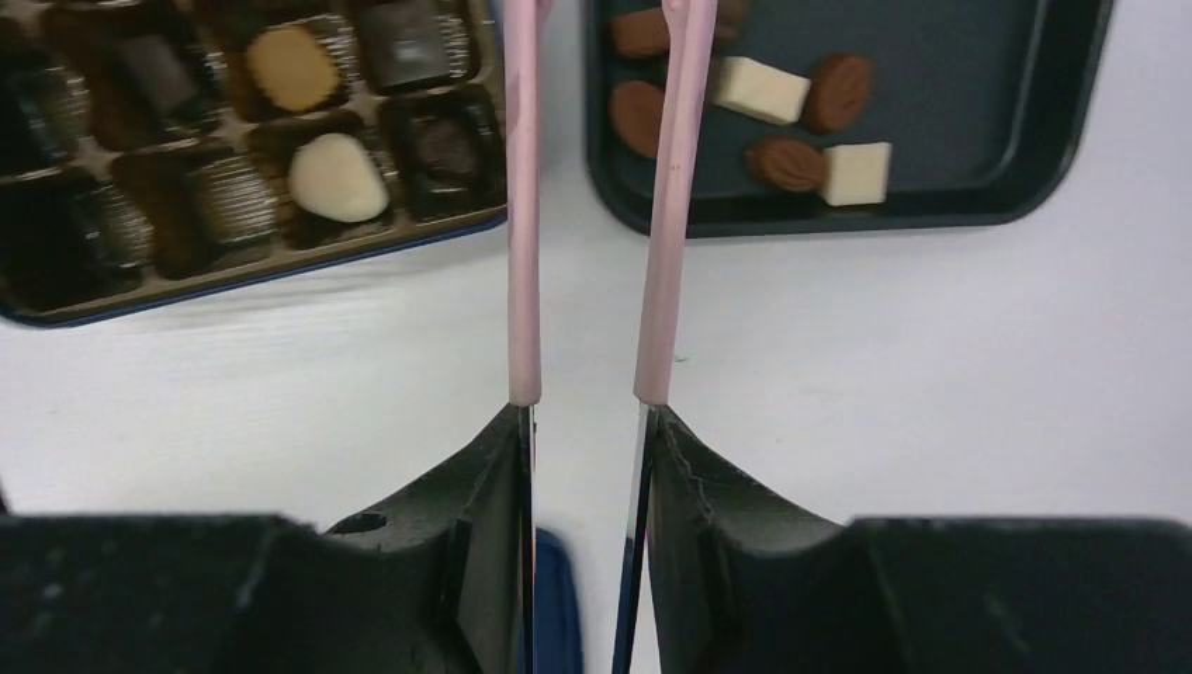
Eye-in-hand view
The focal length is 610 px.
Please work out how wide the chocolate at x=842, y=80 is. It measures about 26 millimeters.
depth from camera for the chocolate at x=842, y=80 Around 265 millimeters.
